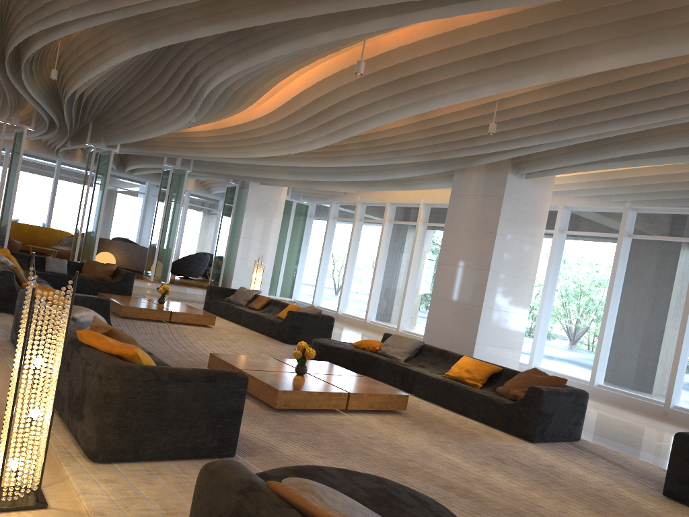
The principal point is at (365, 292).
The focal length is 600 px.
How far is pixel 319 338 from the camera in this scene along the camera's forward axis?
29.9 ft

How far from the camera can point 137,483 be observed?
10.9ft

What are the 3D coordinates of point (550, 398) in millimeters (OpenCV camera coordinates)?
(1914, 1096, 6177)

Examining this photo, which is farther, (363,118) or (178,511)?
(363,118)

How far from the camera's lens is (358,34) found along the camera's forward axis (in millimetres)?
5341

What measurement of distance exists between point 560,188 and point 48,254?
1611cm

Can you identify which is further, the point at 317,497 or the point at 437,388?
the point at 437,388

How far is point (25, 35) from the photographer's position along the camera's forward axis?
737 centimetres

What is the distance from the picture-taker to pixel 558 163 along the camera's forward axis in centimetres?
882

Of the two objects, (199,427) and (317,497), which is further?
(199,427)

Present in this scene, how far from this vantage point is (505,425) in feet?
21.0

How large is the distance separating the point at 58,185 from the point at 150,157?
18.4 feet

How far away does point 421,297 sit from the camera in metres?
15.0

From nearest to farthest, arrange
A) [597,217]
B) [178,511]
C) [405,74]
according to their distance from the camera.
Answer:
[178,511] → [405,74] → [597,217]

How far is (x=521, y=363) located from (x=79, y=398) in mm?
9901

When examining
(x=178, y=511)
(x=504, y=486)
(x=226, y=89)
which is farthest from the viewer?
(x=226, y=89)

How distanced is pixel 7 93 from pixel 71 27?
18.6 feet

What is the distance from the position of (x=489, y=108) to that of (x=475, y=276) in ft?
10.1

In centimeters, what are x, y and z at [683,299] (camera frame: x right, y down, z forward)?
(533, 12, 998)

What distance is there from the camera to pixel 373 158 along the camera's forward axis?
36.7 feet

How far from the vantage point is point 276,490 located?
6.78 ft

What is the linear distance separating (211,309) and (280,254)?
21.0 feet

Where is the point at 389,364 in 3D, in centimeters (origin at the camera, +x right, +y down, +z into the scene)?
(33, 96, 804)
